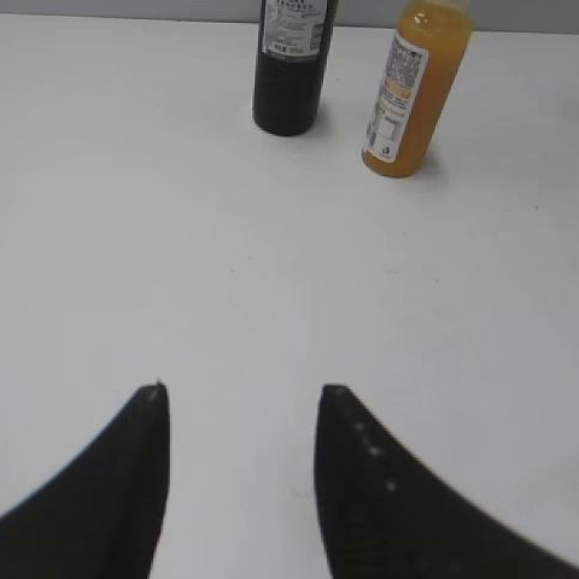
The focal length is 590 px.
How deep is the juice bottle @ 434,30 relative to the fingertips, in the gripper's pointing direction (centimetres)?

35.1

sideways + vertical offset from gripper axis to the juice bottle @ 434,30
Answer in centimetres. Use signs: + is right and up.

[13.7, 8.5]

